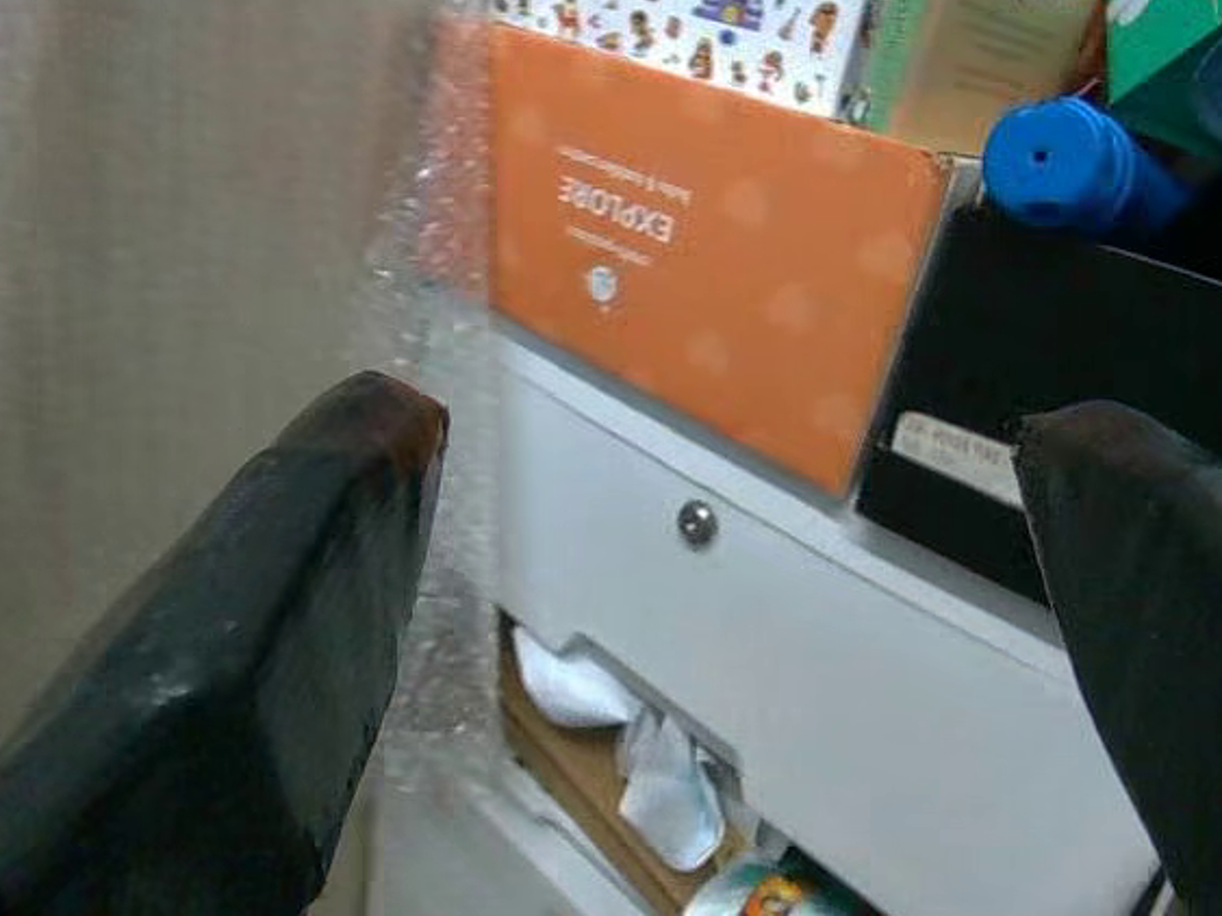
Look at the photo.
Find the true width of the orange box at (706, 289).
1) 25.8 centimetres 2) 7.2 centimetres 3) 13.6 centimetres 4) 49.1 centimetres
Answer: 3) 13.6 centimetres
